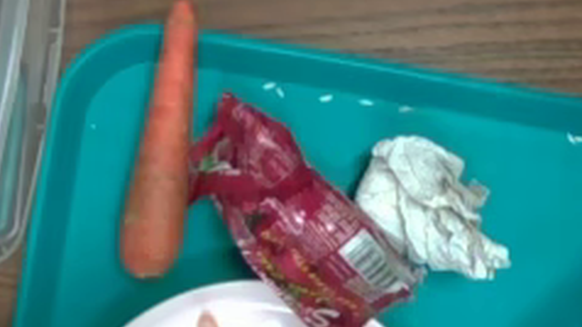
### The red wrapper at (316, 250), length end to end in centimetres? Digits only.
11.5

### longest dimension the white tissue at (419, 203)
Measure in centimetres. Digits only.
8.0

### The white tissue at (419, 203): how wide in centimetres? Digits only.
4.2

